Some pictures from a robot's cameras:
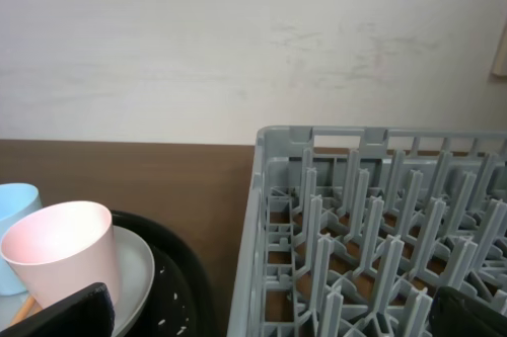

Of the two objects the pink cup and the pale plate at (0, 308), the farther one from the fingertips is the pale plate.
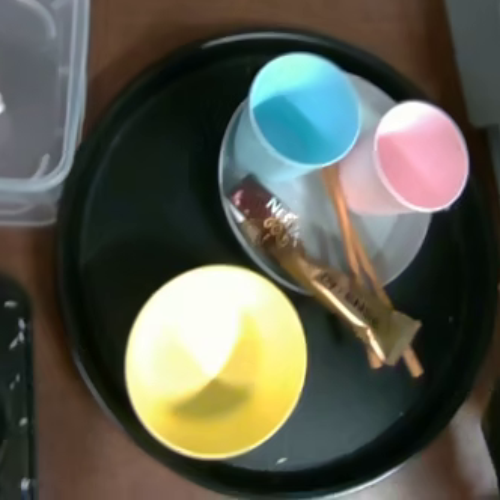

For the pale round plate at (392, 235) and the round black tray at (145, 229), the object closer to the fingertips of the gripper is the round black tray.
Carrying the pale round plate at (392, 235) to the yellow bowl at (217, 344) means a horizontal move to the left in the frame.
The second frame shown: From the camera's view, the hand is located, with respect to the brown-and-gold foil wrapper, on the left.
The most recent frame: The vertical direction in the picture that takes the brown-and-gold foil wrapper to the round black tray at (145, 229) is up.
